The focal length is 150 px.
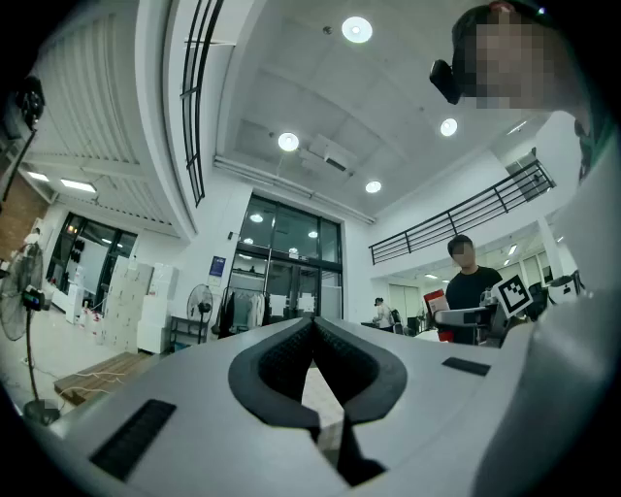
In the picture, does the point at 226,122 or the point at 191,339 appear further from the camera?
the point at 226,122

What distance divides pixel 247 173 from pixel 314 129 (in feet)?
8.17

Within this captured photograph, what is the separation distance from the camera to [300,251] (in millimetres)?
4924

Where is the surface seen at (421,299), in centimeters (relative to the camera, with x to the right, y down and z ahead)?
(679.2, 320.7, 740.7)

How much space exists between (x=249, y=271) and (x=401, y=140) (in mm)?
6345

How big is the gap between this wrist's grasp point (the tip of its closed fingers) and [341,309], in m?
5.38

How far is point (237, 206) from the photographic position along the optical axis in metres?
3.89

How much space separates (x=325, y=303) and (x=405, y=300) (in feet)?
16.89

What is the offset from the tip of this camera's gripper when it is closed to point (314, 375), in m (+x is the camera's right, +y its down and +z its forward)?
(0.026, 0.885, 0.760)

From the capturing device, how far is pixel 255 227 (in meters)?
4.36

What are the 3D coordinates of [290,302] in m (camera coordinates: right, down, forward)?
(-0.571, 1.622, 4.109)

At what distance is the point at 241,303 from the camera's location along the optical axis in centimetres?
333.1

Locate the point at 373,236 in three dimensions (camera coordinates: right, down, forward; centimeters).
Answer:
(283.2, -48.0, 629.1)

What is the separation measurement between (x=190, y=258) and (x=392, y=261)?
632.0 centimetres

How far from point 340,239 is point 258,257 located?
337.6 centimetres

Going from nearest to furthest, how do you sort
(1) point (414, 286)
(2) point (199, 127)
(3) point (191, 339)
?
(2) point (199, 127) < (3) point (191, 339) < (1) point (414, 286)

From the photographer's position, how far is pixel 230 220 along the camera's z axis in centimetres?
365.9

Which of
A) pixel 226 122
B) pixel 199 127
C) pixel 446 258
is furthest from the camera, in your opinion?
pixel 446 258

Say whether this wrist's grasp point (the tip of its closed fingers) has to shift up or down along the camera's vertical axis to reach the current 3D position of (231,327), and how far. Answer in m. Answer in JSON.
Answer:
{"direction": "down", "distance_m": 1.906}

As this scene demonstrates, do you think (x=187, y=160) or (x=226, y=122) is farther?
(x=226, y=122)

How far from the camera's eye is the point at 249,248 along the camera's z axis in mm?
3959

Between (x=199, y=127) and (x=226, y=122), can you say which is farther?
(x=226, y=122)

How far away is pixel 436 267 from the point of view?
4.28 metres

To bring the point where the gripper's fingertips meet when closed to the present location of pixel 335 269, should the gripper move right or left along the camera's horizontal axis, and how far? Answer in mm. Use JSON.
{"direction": "right", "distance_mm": 907}

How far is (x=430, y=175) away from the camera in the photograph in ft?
15.28

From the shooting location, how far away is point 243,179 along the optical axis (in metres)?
4.25

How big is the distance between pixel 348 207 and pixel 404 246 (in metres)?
2.58
